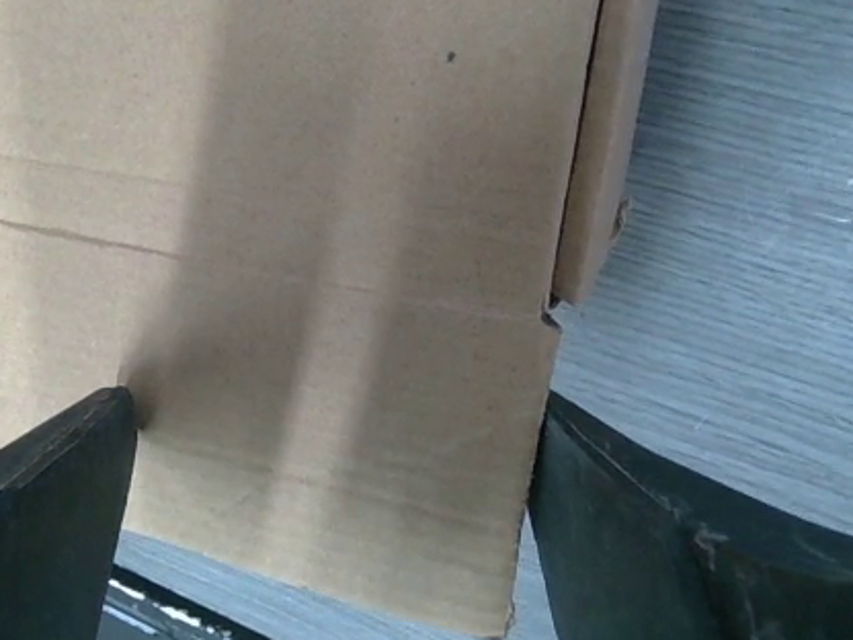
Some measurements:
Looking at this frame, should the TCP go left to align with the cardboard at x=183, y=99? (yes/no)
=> Yes
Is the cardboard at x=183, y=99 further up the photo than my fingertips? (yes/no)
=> Yes
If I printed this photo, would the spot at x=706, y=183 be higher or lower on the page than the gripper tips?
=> Higher
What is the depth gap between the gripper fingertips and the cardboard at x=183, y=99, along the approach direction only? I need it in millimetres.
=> 30mm
